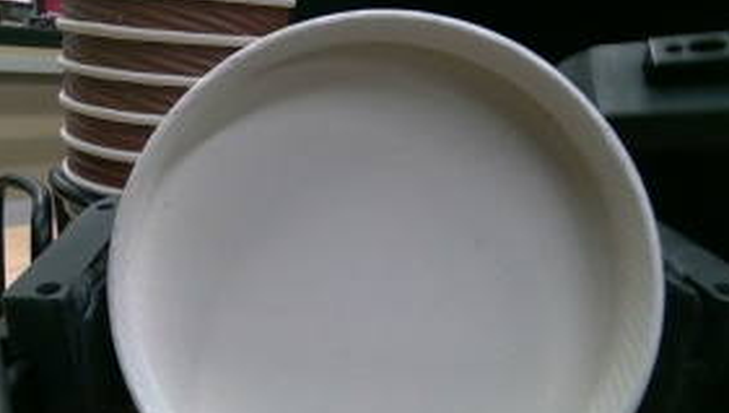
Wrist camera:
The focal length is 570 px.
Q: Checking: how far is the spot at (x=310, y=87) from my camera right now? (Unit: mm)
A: 85 mm
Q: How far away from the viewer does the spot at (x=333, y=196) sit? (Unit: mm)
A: 86 mm
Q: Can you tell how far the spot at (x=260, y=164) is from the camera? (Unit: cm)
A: 8.4 cm
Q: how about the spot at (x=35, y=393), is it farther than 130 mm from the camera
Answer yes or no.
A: no
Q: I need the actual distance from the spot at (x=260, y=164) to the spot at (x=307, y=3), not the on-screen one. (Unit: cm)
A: 154.4 cm
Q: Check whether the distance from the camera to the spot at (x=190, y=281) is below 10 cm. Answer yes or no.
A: yes
